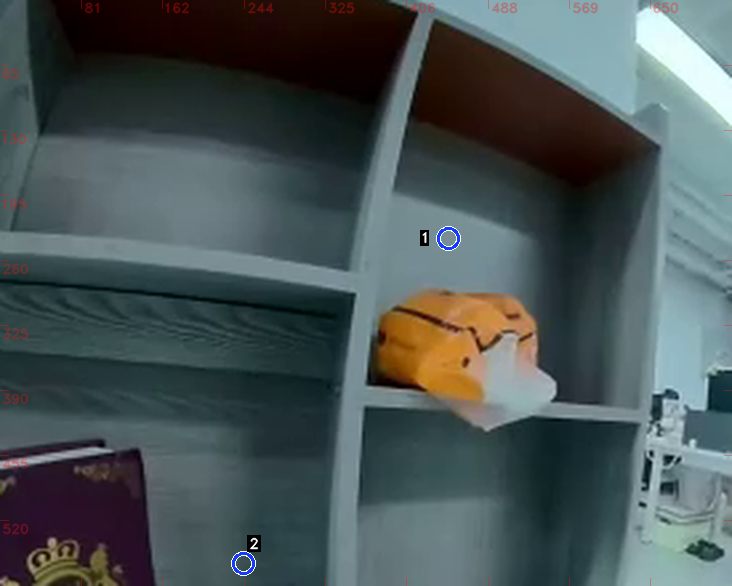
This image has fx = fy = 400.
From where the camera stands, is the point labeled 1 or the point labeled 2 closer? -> the point labeled 2
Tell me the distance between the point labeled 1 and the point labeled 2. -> 36.4 cm
